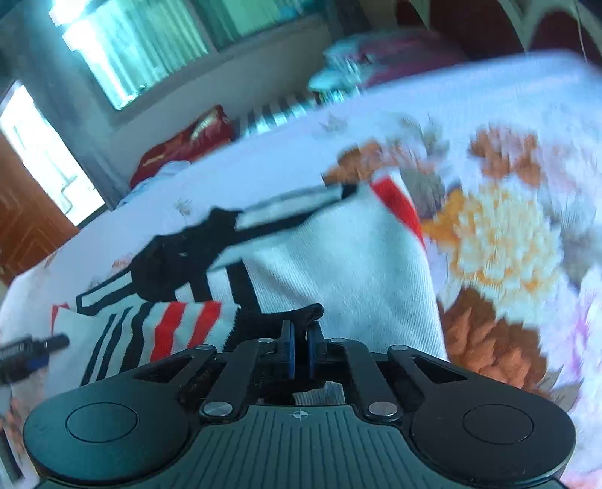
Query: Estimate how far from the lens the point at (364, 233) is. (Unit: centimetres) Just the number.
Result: 20.1
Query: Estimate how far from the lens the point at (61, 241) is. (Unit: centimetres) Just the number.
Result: 186.1
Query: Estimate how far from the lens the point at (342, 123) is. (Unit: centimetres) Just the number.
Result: 35.7
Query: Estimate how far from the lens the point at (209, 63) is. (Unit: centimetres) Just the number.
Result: 134.6
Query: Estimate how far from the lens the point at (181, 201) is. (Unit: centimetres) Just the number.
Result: 38.2
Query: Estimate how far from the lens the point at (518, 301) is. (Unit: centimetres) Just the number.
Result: 13.8
